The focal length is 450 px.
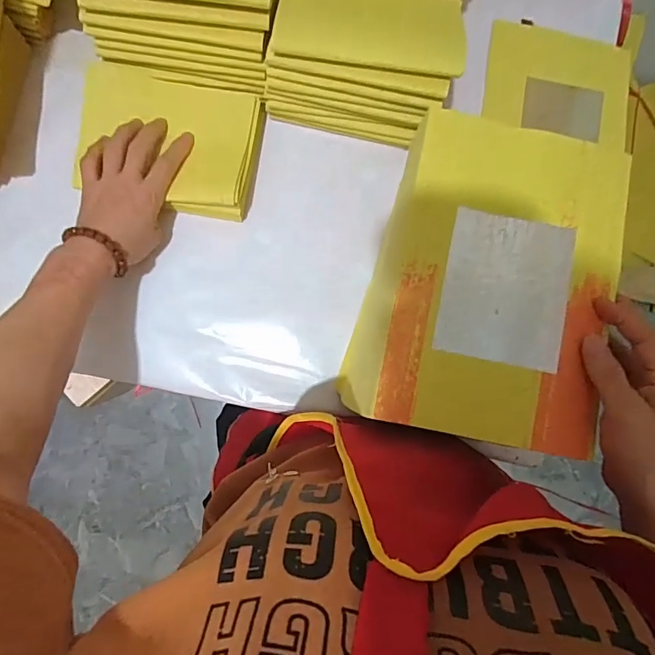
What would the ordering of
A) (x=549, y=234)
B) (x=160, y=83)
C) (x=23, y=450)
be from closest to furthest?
(x=23, y=450) < (x=549, y=234) < (x=160, y=83)

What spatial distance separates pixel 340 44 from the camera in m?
0.48

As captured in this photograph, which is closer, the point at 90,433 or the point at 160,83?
the point at 160,83

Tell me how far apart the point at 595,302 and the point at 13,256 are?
0.55 metres

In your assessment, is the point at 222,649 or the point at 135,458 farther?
the point at 135,458

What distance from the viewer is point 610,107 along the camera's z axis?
1.631 ft

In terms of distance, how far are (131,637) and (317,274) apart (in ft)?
1.16

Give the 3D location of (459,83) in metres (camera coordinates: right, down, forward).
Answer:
(0.146, -0.268, 0.492)

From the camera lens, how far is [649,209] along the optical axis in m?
1.20

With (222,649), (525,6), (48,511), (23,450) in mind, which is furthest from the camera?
(48,511)

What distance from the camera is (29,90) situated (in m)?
0.46

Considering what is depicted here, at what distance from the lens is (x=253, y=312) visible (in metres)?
0.46

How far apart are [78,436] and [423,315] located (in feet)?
4.25

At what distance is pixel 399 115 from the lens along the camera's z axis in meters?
0.40

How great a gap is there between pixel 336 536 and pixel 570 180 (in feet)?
0.96

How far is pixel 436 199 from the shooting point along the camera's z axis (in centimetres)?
31.6

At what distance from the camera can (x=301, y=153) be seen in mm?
485

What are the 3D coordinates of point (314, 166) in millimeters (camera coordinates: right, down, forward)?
(-14, -175, 487)

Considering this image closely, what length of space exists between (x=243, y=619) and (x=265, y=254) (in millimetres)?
363

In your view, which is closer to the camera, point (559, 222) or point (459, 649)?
point (459, 649)

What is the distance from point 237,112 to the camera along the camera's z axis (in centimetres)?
43.9

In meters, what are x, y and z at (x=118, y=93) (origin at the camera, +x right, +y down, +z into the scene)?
(-0.201, -0.226, 0.431)

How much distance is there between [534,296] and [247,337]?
0.884 feet
